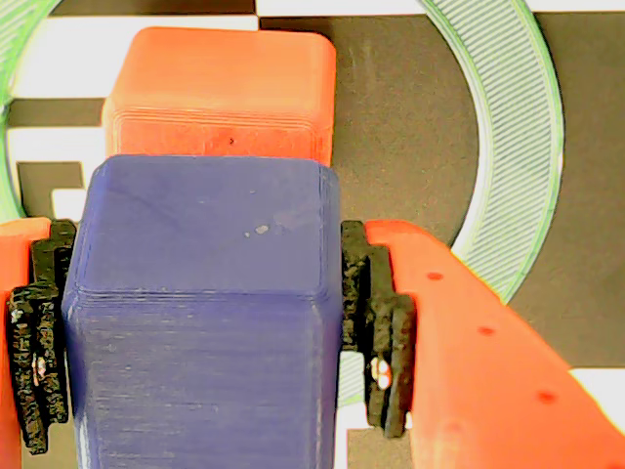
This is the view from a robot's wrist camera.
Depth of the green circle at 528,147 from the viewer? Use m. 0.192 metres
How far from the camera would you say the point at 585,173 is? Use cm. 19.5 centimetres
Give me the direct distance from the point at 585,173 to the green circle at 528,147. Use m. 0.021 metres
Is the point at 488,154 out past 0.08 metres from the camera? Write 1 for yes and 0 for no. 1
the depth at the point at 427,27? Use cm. 18.0 centimetres
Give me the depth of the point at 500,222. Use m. 0.202 metres
